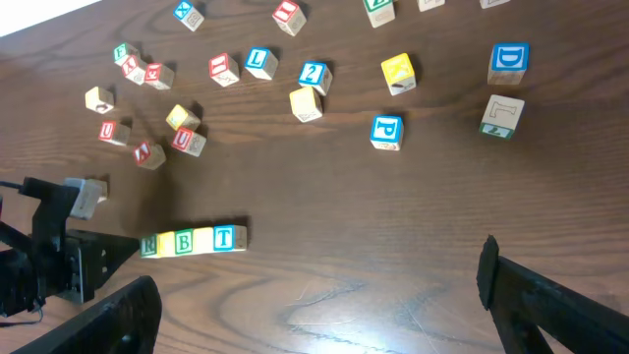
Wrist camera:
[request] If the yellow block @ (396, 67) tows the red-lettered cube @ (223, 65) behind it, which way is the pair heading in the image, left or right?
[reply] Right
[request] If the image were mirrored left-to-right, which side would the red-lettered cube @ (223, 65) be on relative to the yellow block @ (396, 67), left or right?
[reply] Right
